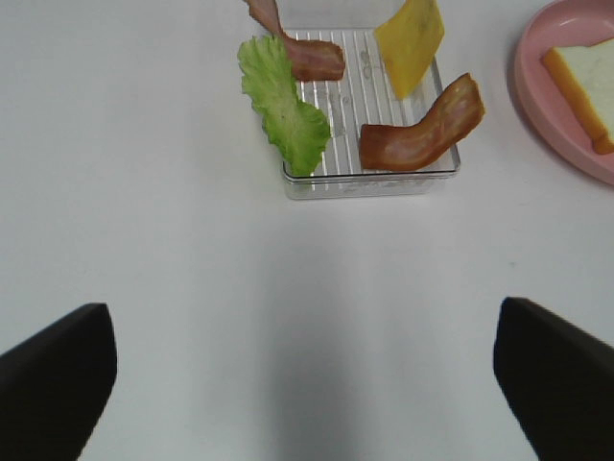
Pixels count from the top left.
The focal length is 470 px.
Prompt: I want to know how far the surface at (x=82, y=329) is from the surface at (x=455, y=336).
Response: 30.2 centimetres

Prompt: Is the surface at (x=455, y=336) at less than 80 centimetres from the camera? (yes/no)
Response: Yes

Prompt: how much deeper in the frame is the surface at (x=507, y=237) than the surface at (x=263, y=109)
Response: 6.7 centimetres

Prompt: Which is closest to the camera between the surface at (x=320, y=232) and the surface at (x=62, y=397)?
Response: The surface at (x=62, y=397)

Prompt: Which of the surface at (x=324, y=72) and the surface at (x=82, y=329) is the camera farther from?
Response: The surface at (x=324, y=72)

